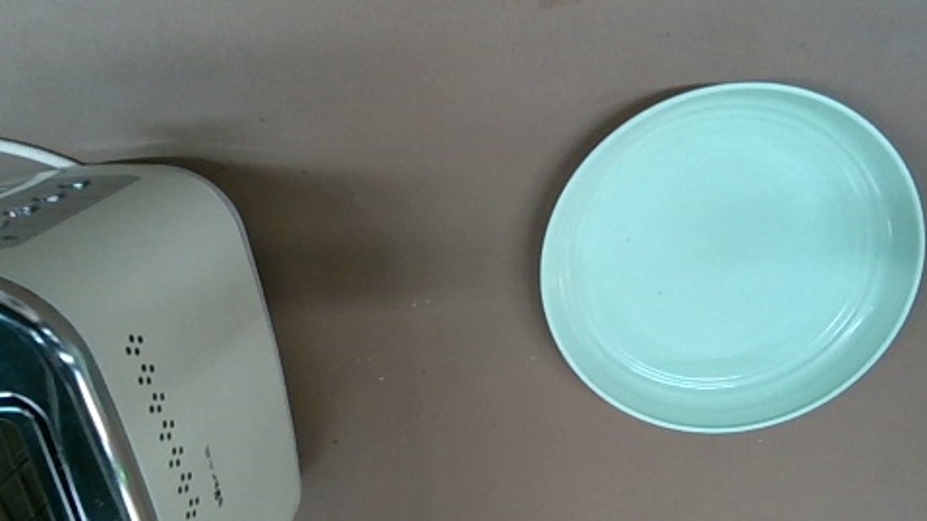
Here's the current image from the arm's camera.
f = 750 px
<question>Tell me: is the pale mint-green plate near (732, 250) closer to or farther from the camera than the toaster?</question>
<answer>farther</answer>
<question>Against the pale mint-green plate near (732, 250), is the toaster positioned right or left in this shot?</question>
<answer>left</answer>
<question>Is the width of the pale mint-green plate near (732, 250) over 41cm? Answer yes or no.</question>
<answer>no</answer>
